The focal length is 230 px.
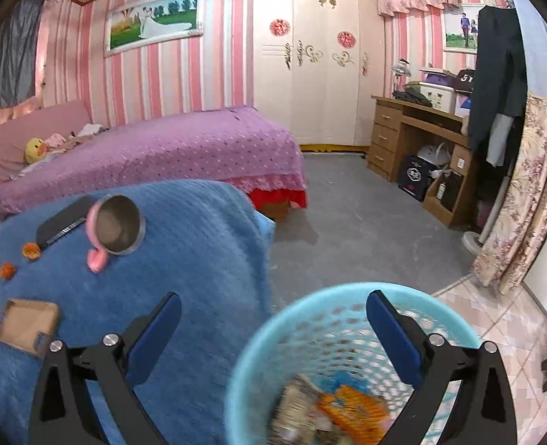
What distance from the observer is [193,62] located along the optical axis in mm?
2133

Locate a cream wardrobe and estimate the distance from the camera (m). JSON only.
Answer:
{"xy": [323, 65], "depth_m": 1.958}

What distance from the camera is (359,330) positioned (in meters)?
0.25

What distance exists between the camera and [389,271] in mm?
914

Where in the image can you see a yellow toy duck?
(35, 150)

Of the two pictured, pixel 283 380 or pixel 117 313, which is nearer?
pixel 117 313

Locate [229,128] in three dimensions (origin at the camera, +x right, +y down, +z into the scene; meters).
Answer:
(-0.214, -0.460, 1.034)

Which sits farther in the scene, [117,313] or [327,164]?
[327,164]

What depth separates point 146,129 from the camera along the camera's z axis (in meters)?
1.39

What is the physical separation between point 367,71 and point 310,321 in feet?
9.22

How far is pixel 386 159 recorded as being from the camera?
180.8cm

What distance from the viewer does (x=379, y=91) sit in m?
2.19

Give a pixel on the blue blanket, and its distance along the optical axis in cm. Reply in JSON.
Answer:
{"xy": [206, 242], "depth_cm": 28.4}

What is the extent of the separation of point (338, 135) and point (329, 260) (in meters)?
1.91

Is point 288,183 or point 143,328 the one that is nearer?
point 143,328

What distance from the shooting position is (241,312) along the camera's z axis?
23.4 centimetres

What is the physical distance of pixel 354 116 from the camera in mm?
2316

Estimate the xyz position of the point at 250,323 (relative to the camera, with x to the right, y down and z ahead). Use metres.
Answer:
(-0.026, 0.113, 0.235)

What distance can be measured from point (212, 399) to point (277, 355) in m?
0.08

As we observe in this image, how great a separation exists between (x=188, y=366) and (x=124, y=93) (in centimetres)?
319.6
